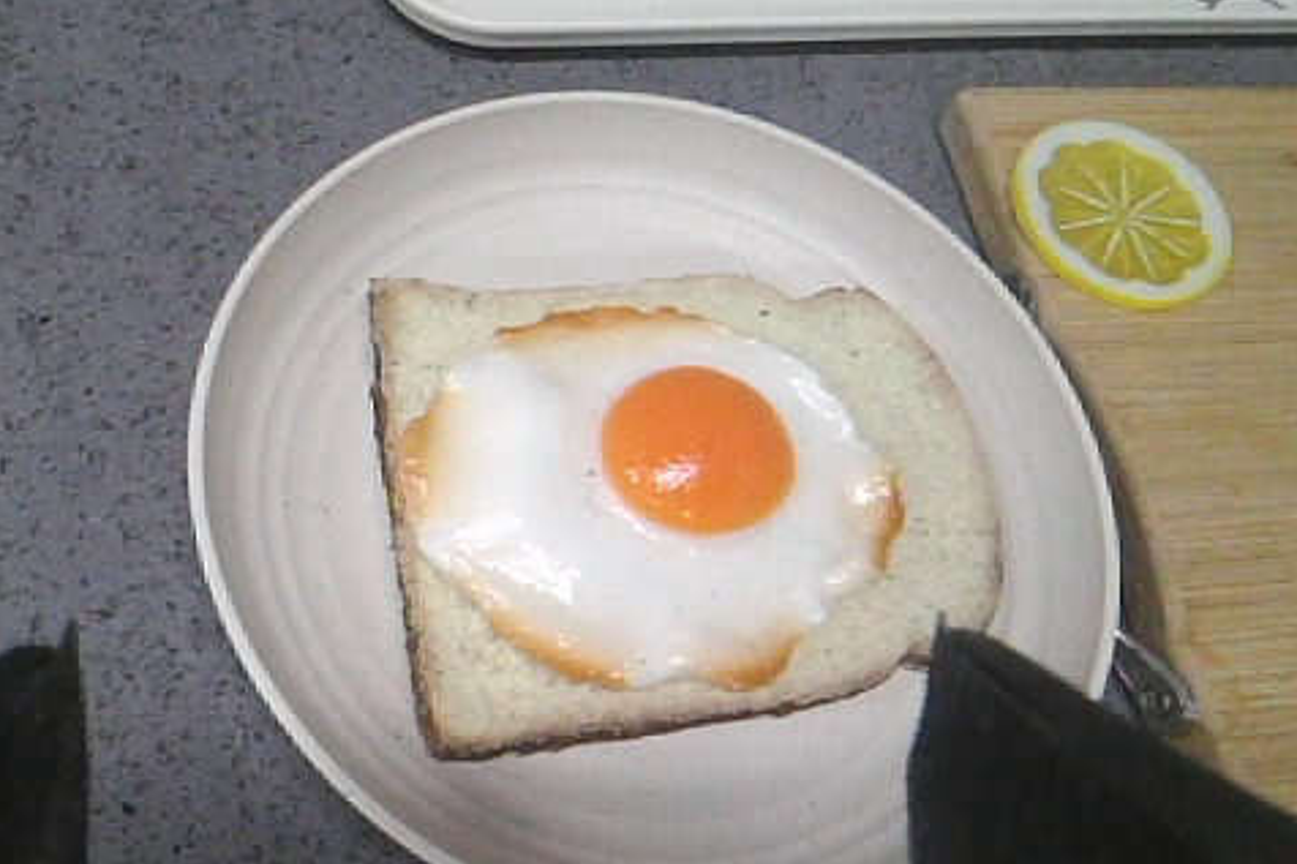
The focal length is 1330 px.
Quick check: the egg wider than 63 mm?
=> Yes
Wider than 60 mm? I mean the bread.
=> Yes
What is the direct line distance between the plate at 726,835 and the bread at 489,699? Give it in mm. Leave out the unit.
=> 56
